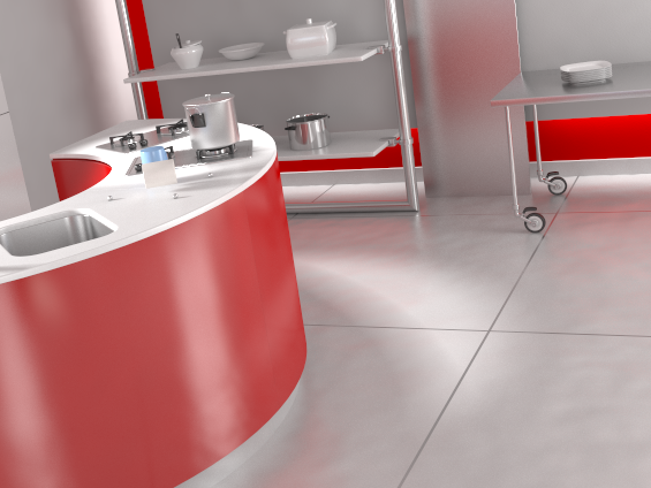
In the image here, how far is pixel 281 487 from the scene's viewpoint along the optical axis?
3.14 m

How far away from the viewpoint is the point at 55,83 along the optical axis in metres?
6.11

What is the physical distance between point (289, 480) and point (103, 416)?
26.0 inches

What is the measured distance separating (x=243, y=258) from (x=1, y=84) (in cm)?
306

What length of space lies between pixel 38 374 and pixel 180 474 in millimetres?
577

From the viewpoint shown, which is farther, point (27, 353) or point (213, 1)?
point (213, 1)

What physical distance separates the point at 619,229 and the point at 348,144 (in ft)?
5.00

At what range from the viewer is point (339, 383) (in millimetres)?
3779

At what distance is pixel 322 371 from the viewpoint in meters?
3.90

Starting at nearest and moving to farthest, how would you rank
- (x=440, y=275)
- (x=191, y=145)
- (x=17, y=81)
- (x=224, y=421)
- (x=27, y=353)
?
(x=27, y=353)
(x=224, y=421)
(x=191, y=145)
(x=440, y=275)
(x=17, y=81)

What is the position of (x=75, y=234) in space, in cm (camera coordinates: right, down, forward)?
(-80, -3, 322)

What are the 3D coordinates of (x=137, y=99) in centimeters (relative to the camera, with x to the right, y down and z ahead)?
(-114, -88, 614)

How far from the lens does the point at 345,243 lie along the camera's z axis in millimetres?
5358

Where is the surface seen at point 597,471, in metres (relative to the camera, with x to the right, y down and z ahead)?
(0.78, 0.65, 3.02)

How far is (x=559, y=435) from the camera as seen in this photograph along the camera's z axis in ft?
10.6

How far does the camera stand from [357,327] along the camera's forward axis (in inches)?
168

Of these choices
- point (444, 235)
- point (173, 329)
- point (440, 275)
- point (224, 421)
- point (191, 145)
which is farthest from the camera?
point (444, 235)

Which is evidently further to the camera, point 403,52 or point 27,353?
point 403,52

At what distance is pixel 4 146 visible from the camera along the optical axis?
223 inches

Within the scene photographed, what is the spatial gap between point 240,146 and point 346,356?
0.93 metres

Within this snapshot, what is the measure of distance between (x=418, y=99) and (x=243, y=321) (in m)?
2.88

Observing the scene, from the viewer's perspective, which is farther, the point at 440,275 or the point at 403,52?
the point at 403,52

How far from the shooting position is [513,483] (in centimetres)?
301
